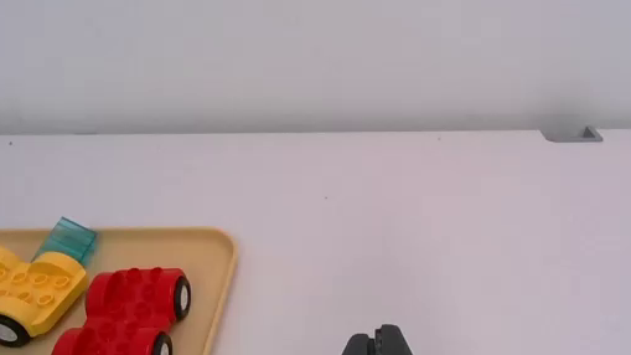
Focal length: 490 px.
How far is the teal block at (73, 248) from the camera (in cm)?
36.5
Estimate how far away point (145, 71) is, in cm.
54.7
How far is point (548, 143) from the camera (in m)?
0.546
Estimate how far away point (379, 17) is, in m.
0.523
